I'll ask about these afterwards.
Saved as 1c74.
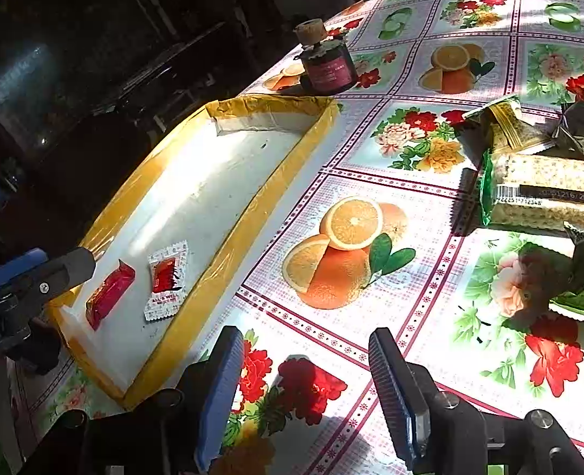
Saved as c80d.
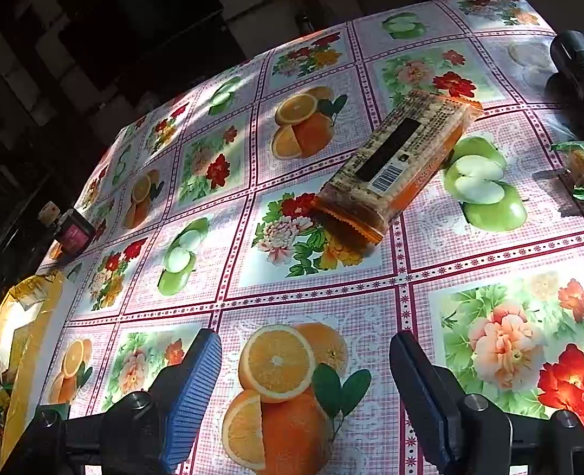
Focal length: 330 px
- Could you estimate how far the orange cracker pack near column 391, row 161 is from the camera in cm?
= 20.9
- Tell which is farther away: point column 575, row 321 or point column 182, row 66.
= point column 182, row 66
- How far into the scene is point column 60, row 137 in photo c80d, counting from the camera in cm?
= 253.4
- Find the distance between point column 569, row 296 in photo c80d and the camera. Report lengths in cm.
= 12.0
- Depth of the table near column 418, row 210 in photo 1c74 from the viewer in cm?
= 20.9
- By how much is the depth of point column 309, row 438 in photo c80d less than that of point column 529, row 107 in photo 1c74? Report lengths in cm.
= 8.2
